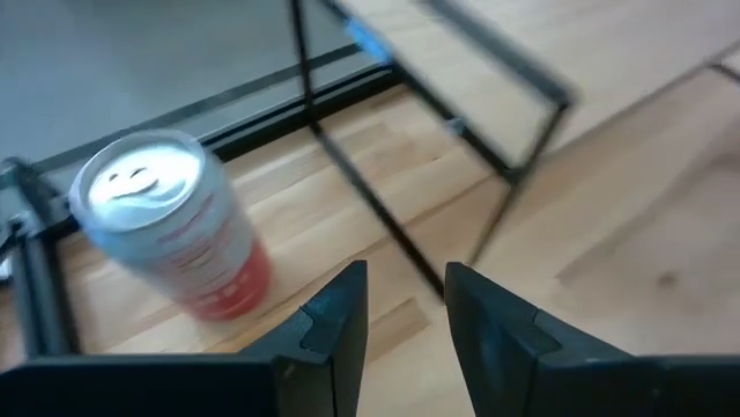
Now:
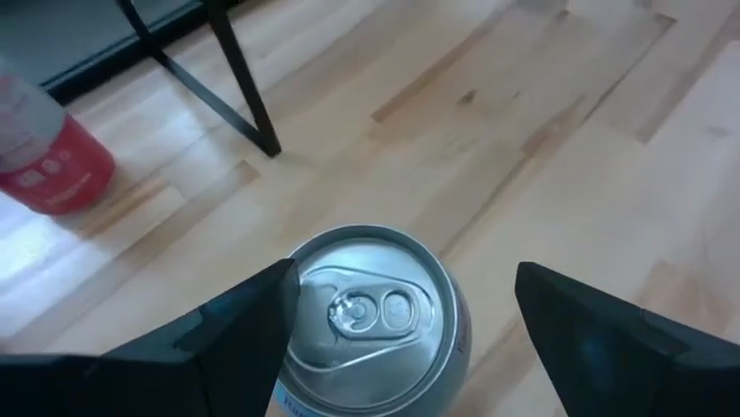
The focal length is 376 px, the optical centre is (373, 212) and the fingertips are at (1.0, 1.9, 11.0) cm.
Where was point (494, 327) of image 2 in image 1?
out of view
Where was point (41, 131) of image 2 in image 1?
[236, 261]
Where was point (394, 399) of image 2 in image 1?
out of view
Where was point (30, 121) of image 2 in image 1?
[232, 253]
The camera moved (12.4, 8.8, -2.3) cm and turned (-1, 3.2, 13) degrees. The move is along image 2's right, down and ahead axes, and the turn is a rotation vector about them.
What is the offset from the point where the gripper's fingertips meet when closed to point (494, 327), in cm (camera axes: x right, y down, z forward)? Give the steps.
In image 1: out of view, so can't triangulate
Depth by eye ≈ 21.6 cm
Right of the camera = (x - centre x) × depth / focal length = (494 - 373) × 21.6 / 376 = 7.0 cm
Down from the camera = (y - centre y) × depth / focal length = (327 - 212) × 21.6 / 376 = 6.6 cm
From the fingertips = (right, down, depth) - fingertips = (7.0, 6.6, 21.6) - (1.0, 1.9, 11.0) = (6.0, 4.7, 10.6) cm
Would closing now pinch that exact spot? no
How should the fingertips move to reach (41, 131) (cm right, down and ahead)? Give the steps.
In image 1: (236, 261)
Lens distortion: small
Without the rotation = (236, 261) rotated by (1, -3.2, -13) degrees = (227, 288)
Shift in x = 227 - 41 = 186 px
Pixels from centre = 227 - 373 = -146 px
Depth = (focal length × move right - pixels from centre × move ahead) / shift = (376 × 12.4 - (-146) × (-2.3)) / 186 = (4662.4 - 335.8) / 186 = 4326.6 / 186 = 23.3 cm
Right of the camera ≈ -20.9 cm
Down from the camera ≈ -5.1 cm
From the fingertips = (right, down, depth) - fingertips = (-20.9, -5.1, 23.3) - (1.0, 1.9, 11.0) = (-21.9, -7.0, 12.3) cm
Would closing now pinch that exact spot? no
